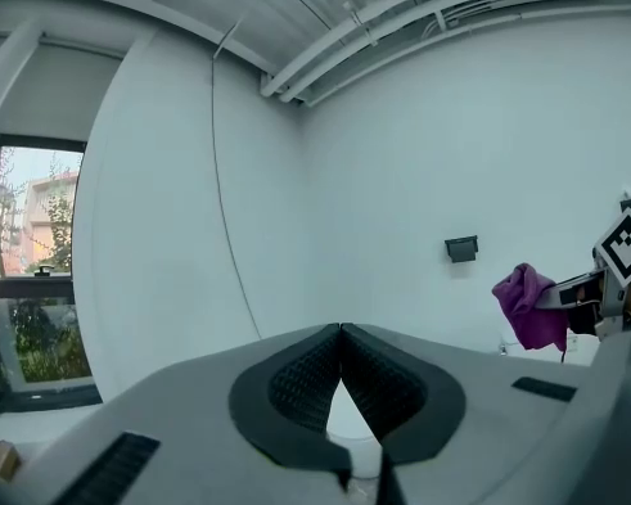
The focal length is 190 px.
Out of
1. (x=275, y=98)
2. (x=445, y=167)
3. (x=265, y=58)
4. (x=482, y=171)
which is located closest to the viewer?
(x=482, y=171)

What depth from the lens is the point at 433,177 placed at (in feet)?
3.40

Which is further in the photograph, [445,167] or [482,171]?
[445,167]

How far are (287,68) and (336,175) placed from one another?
969 mm

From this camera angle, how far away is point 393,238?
1.25 meters

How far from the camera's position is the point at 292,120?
166.2 centimetres

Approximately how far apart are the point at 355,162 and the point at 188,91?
1325 mm

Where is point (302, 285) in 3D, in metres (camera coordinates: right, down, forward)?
(-0.103, 0.264, 1.531)

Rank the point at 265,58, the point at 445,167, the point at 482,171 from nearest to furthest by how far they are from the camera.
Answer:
the point at 482,171
the point at 445,167
the point at 265,58

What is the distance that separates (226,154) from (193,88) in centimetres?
56.3

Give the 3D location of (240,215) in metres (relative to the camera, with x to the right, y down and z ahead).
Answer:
(-0.485, -0.233, 1.209)

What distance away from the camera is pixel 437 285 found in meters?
1.08

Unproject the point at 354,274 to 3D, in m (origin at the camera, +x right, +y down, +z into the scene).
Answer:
(0.295, 0.172, 1.474)

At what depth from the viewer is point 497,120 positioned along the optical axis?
2.336 ft

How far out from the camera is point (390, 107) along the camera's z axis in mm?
1166

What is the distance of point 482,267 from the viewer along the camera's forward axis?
89.7 cm

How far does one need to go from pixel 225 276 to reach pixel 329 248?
838mm

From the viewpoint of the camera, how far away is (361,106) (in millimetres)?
1319

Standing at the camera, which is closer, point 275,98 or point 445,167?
point 445,167

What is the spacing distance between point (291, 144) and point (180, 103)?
0.97 m

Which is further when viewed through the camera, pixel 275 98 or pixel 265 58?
pixel 275 98

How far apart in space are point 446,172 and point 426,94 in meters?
0.64

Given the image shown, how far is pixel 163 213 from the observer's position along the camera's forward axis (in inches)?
34.24
